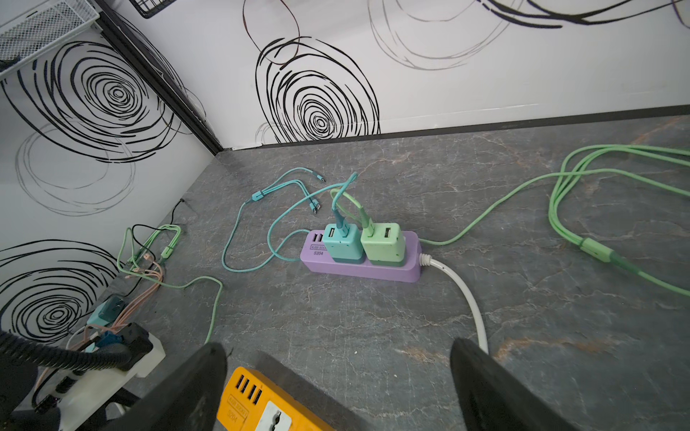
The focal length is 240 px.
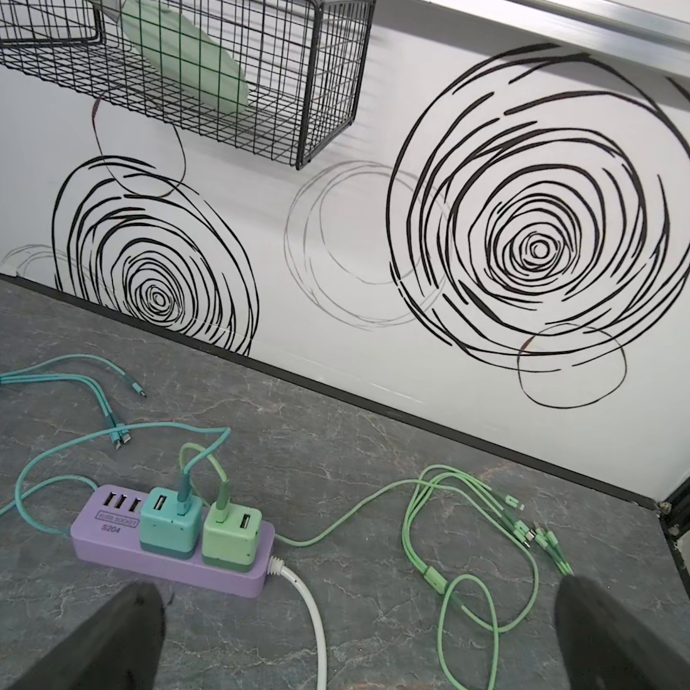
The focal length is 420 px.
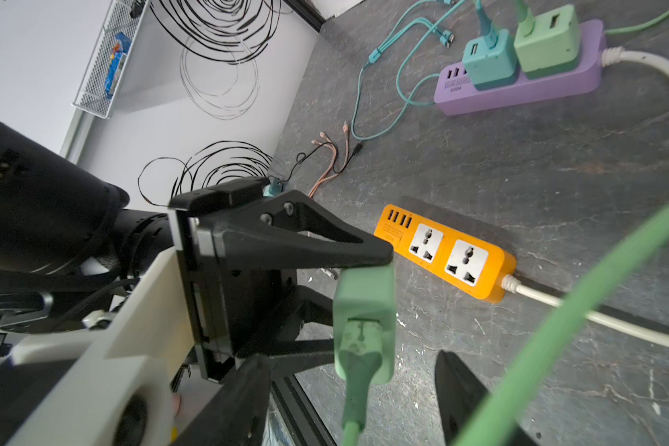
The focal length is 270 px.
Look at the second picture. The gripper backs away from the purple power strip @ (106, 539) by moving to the right.
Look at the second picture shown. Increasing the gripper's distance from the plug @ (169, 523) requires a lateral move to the right.
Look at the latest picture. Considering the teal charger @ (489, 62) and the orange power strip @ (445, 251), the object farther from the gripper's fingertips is the teal charger.
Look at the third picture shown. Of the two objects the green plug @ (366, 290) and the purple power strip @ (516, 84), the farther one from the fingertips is the purple power strip.
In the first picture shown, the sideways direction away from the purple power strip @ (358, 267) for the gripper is left.
